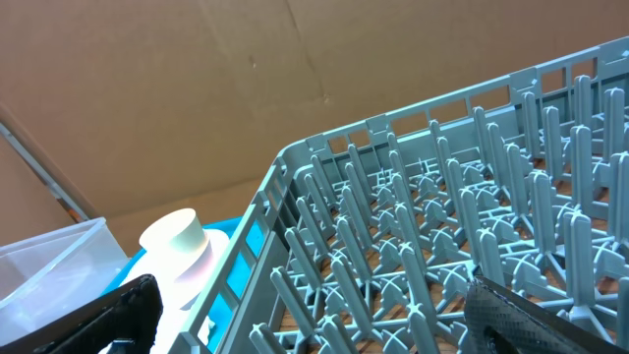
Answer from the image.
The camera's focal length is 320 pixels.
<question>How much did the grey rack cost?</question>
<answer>The photo doesn't show what the rack cost, so I can't tell.</answer>
<question>How far does the camera sit from the spot at [177, 245]? [centimetres]</question>
<answer>39.0 cm</answer>
<question>I want to know how far point [449, 270] is from the camera. [centimetres]</question>
<answer>27.1 cm</answer>
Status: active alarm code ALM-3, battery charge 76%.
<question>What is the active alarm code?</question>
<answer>The active alarm code is ALM-3.</answer>
<question>How far is point [510, 321] located from the spot at [177, 245]? [centimetres]</question>
<answer>38.4 cm</answer>
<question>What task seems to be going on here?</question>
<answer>The gripper seems to be working at a dish rack, perhaps to load or unload it, but nothing is being held that makes the task certain.</answer>
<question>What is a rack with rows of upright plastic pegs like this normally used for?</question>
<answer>It is normally used to hold dishes upright while they are washed or dried.</answer>
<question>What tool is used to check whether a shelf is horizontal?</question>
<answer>A spirit level.</answer>
